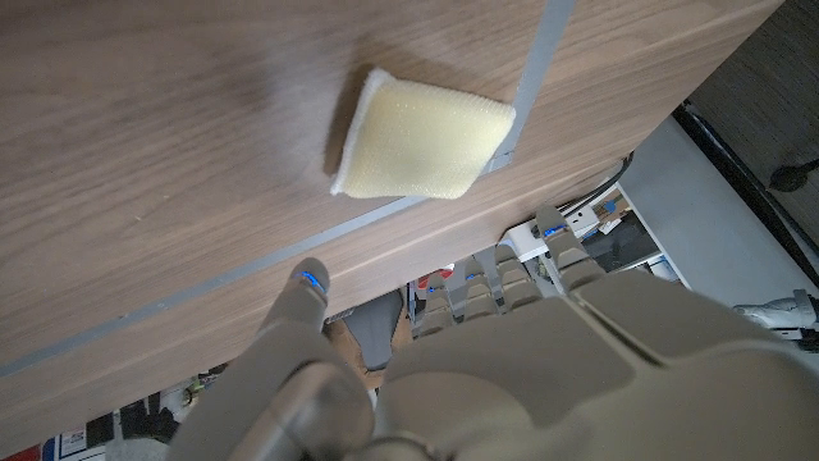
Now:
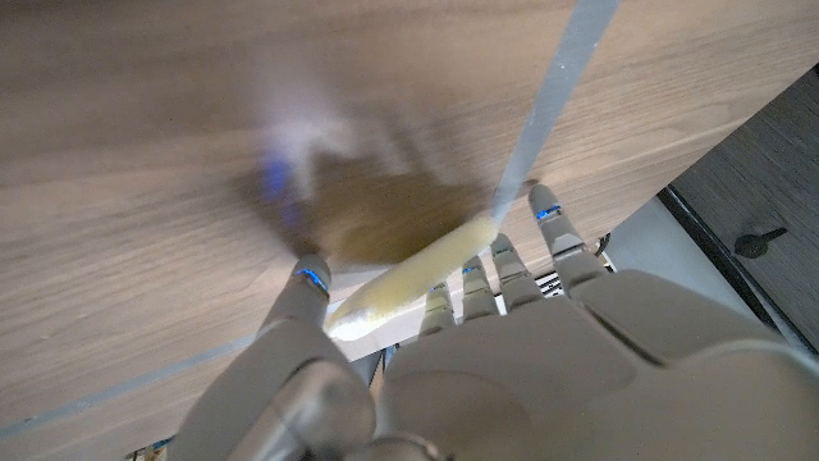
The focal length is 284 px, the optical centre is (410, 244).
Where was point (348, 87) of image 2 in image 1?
out of view
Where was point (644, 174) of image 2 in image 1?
[672, 69]
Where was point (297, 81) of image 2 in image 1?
out of view
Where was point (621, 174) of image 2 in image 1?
[647, 67]
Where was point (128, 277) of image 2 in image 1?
[202, 155]
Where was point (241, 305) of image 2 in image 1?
[288, 204]
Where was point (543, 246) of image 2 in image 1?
[563, 162]
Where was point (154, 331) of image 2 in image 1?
[218, 225]
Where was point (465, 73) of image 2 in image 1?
out of view
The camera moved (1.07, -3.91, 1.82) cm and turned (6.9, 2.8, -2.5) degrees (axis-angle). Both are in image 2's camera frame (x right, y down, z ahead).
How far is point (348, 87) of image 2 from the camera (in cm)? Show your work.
In image 1: out of view, so can't triangulate
Depth by eye ≈ 8.3 cm
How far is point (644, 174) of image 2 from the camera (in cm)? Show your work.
In image 1: (672, 69)
Lens distortion: small, but non-square pixels can throw off triangulation
Depth by eye ≈ 23.6 cm
